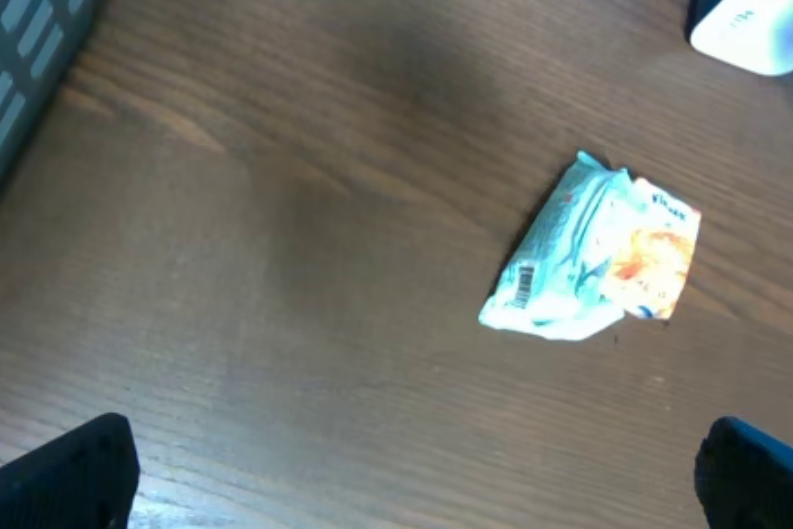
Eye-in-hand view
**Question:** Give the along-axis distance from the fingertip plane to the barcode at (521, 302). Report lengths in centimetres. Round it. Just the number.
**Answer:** 22

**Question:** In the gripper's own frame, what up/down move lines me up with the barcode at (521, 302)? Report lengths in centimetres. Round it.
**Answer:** 11 down

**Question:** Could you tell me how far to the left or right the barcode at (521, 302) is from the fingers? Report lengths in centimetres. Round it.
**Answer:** 6 to the right

